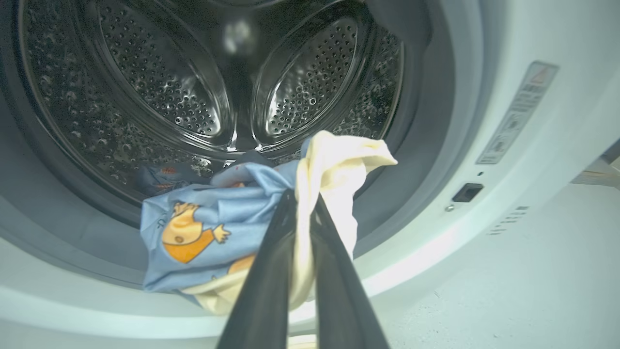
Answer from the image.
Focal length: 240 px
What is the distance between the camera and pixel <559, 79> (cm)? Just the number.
11.6
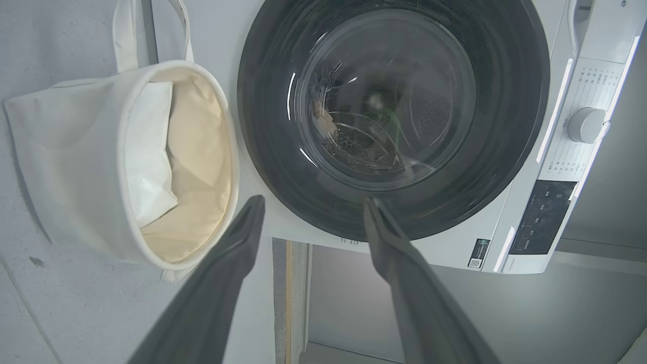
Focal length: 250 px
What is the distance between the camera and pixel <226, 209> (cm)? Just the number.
44.9
